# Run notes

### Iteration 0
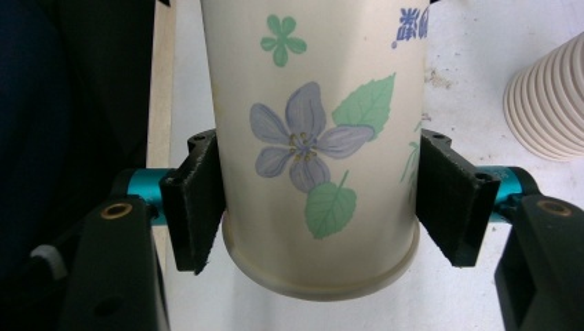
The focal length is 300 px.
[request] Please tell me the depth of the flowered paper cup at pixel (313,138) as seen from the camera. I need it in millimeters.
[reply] Approximately 73 mm
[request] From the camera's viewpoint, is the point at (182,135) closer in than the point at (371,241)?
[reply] Nope
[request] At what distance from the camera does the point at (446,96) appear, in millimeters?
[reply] Approximately 207 mm
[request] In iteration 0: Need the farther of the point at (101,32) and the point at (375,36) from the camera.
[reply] The point at (101,32)

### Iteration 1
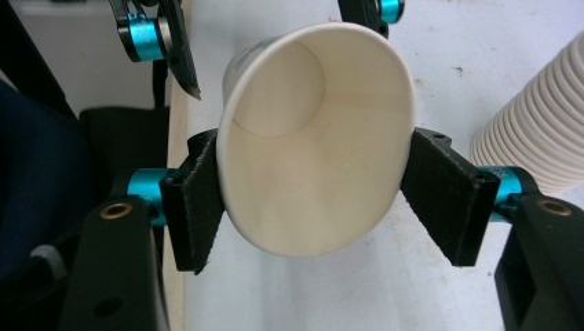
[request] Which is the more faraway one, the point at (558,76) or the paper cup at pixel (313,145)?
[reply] The point at (558,76)
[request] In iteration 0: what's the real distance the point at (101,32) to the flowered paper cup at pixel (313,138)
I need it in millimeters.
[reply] Approximately 312 mm

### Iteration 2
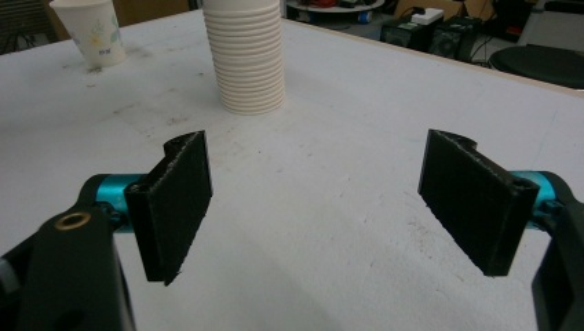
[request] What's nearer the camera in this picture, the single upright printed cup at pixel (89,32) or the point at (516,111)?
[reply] The point at (516,111)
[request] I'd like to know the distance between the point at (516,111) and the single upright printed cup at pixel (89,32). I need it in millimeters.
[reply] Approximately 520 mm
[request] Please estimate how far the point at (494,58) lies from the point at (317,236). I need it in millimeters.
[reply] Approximately 1091 mm

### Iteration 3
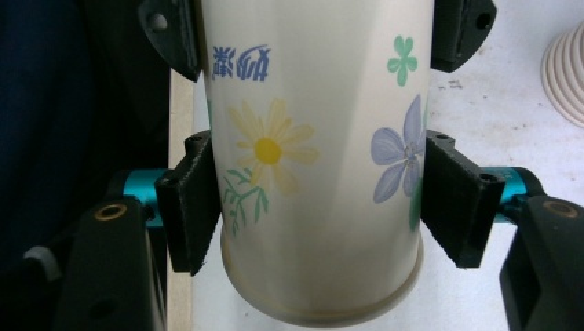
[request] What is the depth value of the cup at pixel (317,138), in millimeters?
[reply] Approximately 68 mm
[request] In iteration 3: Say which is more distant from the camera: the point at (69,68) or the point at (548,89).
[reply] The point at (69,68)
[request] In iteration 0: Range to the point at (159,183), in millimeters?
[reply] Approximately 76 mm

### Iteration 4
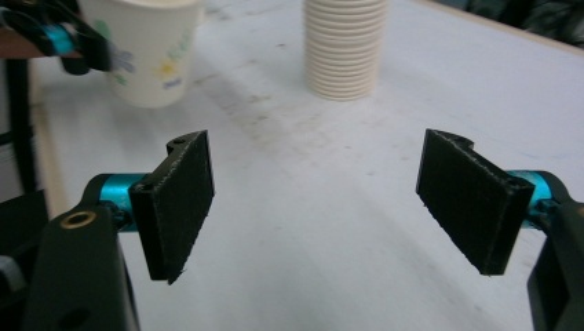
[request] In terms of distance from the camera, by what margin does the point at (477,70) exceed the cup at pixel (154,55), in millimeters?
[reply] Approximately 138 mm
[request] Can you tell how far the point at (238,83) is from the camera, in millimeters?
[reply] Approximately 315 mm
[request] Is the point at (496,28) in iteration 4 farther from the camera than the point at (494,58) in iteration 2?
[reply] Nope
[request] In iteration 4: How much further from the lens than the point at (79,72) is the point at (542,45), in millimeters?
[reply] Approximately 79 mm
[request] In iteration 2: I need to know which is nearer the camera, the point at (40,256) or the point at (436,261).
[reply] The point at (40,256)
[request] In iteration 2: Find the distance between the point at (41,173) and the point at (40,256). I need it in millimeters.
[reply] Approximately 257 mm
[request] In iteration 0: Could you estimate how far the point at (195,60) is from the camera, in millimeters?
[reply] Approximately 189 mm
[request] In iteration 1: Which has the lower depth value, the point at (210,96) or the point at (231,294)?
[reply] The point at (231,294)
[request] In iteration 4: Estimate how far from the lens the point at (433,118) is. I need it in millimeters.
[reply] Approximately 267 mm
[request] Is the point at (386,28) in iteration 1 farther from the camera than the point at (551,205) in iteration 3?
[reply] Yep
